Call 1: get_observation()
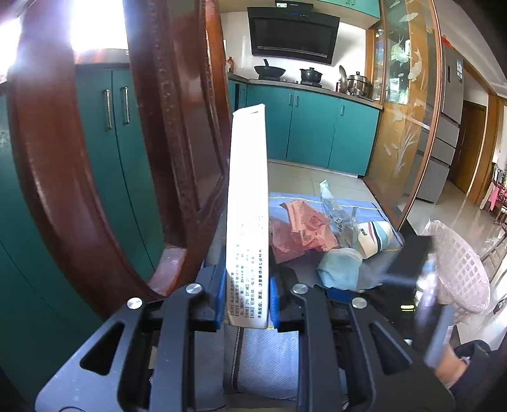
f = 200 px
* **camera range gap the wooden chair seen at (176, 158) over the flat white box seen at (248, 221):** 66 mm
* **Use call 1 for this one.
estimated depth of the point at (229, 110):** 378 mm
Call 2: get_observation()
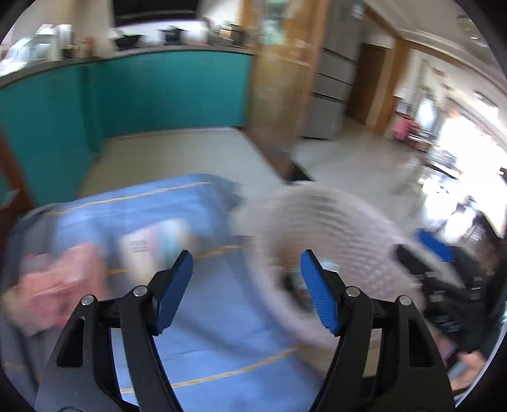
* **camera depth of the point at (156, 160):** 1224 mm
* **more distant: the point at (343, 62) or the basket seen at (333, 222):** the point at (343, 62)
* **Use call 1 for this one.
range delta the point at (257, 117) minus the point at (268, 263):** 33 mm
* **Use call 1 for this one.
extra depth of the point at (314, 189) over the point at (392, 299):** 1399 mm
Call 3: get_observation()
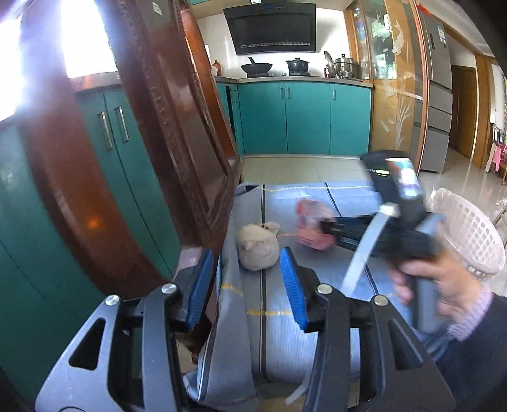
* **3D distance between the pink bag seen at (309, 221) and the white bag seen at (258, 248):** 80 mm
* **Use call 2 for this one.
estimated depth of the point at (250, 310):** 194 mm
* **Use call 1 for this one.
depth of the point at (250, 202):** 111 mm
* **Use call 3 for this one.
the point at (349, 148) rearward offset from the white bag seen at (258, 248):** 1406 mm
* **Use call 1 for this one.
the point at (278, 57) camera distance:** 1689 mm
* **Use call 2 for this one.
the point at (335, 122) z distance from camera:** 1876 mm
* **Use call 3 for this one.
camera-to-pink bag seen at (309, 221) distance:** 262 mm
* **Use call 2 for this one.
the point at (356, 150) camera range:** 2061 mm
